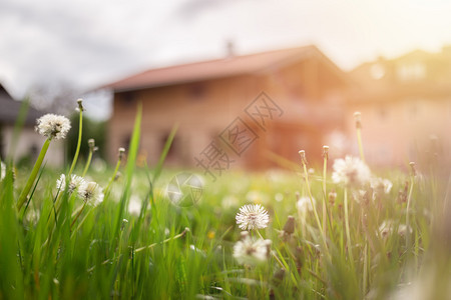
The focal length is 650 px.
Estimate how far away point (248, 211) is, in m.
0.81
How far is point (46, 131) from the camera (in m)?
0.82
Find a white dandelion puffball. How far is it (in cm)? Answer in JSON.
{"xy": [350, 171], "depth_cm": 78.9}
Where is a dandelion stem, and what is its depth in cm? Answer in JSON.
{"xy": [324, 186], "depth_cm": 81.2}
